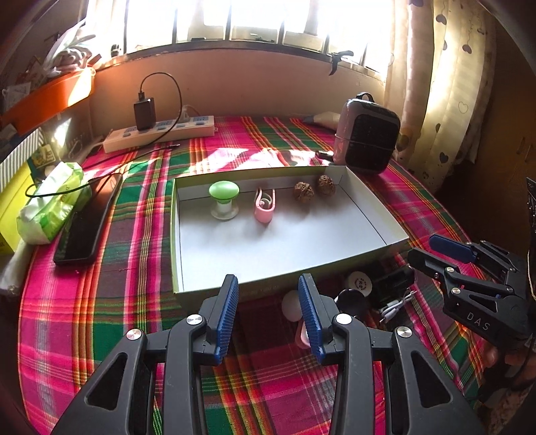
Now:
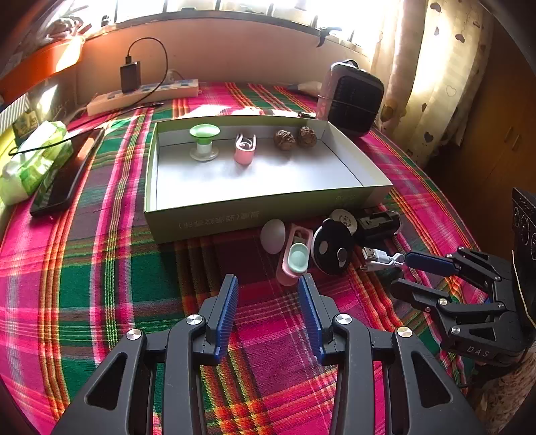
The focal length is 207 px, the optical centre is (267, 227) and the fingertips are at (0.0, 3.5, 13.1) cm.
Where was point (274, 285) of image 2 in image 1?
[293, 348]
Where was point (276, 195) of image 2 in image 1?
[295, 272]
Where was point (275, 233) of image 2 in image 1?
[295, 303]
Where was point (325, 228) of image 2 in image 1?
[342, 299]
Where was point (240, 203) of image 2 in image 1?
[263, 283]
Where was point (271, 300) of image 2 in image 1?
[290, 362]
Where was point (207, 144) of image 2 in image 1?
[227, 203]
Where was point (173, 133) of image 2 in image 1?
[192, 188]
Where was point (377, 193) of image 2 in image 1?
[393, 249]
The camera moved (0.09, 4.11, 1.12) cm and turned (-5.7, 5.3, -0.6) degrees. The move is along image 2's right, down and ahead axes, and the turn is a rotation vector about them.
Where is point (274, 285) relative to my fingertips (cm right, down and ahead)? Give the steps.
Match in image 1: (293, 348)
Lens distortion: too large to triangulate
Estimated depth ≈ 14.4 cm
Right of the camera = (x - centre x) * depth / focal length = (274 - 267) * 14.4 / 207 = 0.5 cm
Down from the camera = (y - centre y) * depth / focal length = (285 - 227) * 14.4 / 207 = 4.0 cm
Offset = (right, down, depth) - fingertips = (0.5, 4.0, 14.4) - (0.0, 3.5, 13.1) = (0.5, 0.5, 1.3) cm
Between the fingers? maybe
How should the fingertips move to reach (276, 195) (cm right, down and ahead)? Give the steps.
Match in image 1: (295, 272)
Lens distortion: small
With the camera's turn undone = (295, 272) rotated by (5.7, -5.3, 0.6) degrees = (275, 251)
Parallax in y = 251 - 195 = 56 px
Pixels from centre = 251 - 227 = 24 px
Depth = (focal length * move down - pixels from centre * move ahead) / parallax = (207 * 4.11 - 24 * 1.12) / 56 = (850.77 - 26.88) / 56 = 823.89 / 56 = 14.7 cm
Right of the camera = (x - centre x) * depth / focal length = (276 - 267) * 14.7 / 207 = 0.6 cm
Down from the camera = (y - centre y) * depth / focal length = (195 - 227) * 14.7 / 207 = -2.3 cm
Offset = (right, down, depth) - fingertips = (0.6, -2.3, 14.7) - (0.0, 3.5, 13.1) = (0.6, -5.8, 1.6) cm
Between the fingers? no
